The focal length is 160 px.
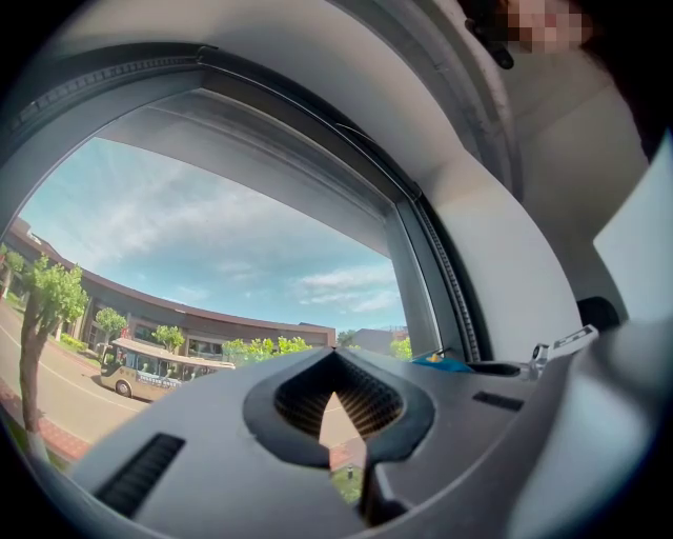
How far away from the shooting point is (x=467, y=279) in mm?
368

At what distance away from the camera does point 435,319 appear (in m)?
0.37

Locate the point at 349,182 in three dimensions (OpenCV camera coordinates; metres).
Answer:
(0.064, -0.307, 0.516)

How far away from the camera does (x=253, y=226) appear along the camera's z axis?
312 millimetres

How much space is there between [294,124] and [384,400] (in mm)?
563

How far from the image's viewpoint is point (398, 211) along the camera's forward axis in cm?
58.2

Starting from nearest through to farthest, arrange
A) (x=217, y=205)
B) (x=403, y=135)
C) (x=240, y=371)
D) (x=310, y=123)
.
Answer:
(x=240, y=371), (x=217, y=205), (x=310, y=123), (x=403, y=135)

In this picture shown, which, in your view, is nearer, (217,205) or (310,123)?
(217,205)

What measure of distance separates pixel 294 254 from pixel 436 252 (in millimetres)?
405

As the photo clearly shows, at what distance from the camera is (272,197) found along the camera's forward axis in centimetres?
36.0

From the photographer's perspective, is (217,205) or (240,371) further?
(217,205)

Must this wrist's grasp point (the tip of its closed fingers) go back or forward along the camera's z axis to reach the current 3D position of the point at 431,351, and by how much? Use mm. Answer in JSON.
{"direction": "forward", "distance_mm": 251}

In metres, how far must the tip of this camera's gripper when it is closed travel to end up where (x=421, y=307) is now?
0.41

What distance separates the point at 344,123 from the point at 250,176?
0.915ft

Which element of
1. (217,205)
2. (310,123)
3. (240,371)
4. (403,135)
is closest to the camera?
(240,371)

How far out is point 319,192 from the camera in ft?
1.50

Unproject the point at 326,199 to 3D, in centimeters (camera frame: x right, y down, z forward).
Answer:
(-1.6, -21.7, 46.5)

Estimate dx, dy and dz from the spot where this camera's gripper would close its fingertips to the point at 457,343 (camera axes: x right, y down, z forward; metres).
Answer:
(0.302, 0.129, 0.198)

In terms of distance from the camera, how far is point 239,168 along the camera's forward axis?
0.32 meters

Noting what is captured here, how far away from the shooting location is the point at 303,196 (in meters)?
0.42

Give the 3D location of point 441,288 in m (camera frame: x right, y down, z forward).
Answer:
(0.301, 0.053, 0.384)

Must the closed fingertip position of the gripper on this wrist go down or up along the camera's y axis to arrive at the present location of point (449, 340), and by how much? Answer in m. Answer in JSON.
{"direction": "down", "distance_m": 0.126}

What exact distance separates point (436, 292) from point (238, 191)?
0.56 meters

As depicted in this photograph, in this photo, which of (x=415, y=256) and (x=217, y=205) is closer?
(x=217, y=205)

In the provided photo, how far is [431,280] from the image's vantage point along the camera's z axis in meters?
0.41

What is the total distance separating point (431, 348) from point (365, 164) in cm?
59.0

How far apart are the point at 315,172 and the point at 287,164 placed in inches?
3.64
